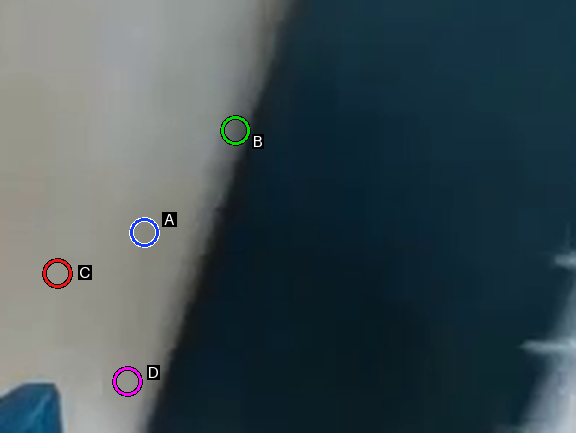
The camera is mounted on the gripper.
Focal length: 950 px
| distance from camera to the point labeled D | 19 centimetres |
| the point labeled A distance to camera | 19 centimetres |
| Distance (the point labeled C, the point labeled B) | 5 centimetres |
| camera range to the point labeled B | 18 centimetres |
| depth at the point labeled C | 19 centimetres |
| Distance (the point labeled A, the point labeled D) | 3 centimetres |
